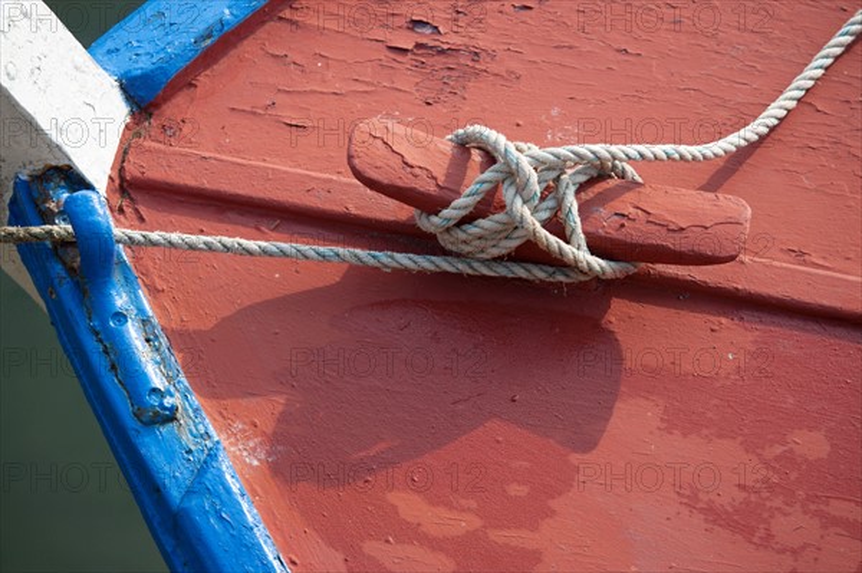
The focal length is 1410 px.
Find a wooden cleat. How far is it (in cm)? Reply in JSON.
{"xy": [598, 201], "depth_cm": 98.8}
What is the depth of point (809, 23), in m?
1.12
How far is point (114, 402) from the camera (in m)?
0.98
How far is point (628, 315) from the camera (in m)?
1.04
